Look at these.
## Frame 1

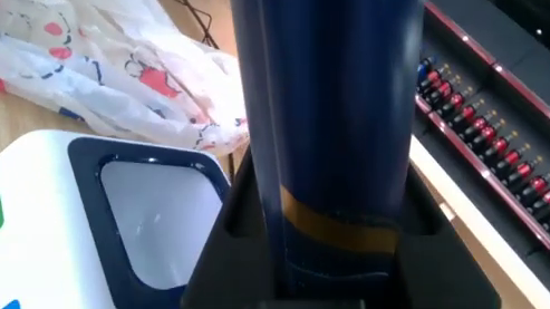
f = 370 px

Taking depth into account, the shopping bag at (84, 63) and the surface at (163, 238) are fifteen centimetres apart.
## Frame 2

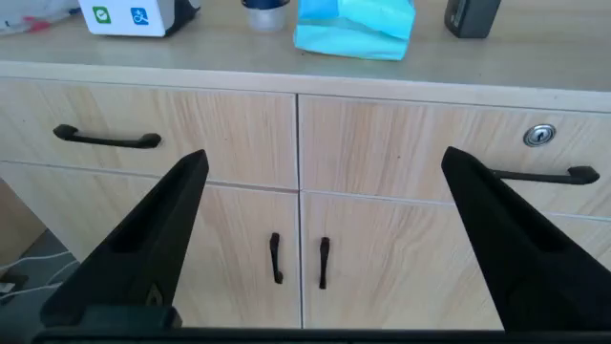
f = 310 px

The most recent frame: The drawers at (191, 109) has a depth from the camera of thirty-one centimetres.
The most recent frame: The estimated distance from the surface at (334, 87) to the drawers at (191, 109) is fourteen centimetres.
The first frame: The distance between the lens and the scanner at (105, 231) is fourteen centimetres.
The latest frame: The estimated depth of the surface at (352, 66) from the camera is twenty-eight centimetres.
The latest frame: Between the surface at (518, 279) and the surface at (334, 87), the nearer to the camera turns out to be the surface at (518, 279).
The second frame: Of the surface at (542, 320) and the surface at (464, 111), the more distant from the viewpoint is the surface at (464, 111).
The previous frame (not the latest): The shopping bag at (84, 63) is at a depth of twenty-five centimetres.
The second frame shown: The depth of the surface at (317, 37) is twenty-eight centimetres.
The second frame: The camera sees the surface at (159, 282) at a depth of eight centimetres.
